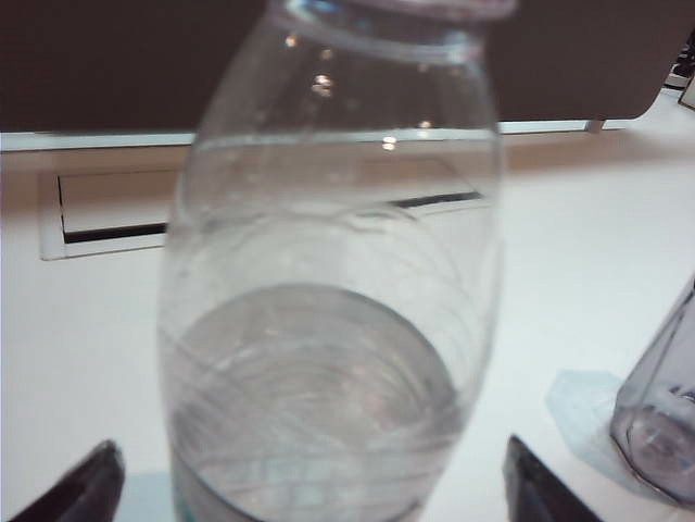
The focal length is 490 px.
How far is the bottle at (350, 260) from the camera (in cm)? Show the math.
Physical span: about 24.9 cm
Edge pixels: (165, 252), (496, 268)
Span in the image = sqrt((496 - 165)^2 + (268 - 252)^2) = 331 px
Depth = focal length * physical span / span in the image = 490 * 24.9 / 331 = 36.9 cm
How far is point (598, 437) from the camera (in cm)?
27.6
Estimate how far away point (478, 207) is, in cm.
47.5
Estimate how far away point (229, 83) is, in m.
0.445
